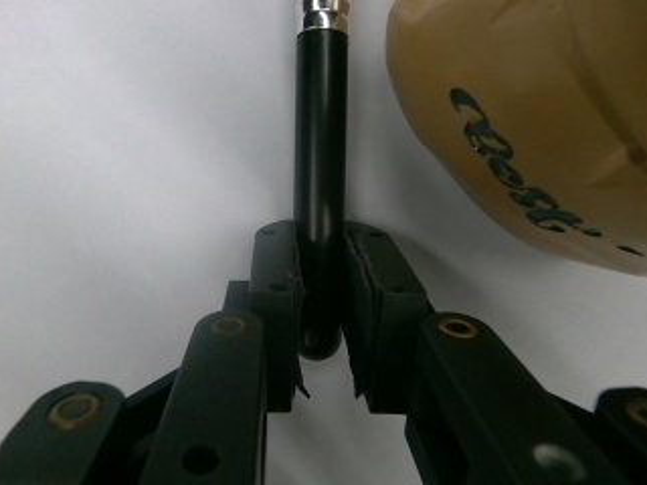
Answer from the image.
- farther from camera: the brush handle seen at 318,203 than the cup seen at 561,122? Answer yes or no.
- Yes
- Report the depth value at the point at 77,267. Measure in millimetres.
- Around 105 mm
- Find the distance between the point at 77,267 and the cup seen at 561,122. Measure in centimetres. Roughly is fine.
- Around 11 cm
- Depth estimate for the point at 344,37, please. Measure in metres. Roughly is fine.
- Around 0.09 m
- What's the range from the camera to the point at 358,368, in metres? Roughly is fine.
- Around 0.08 m
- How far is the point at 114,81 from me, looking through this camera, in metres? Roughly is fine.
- Around 0.10 m
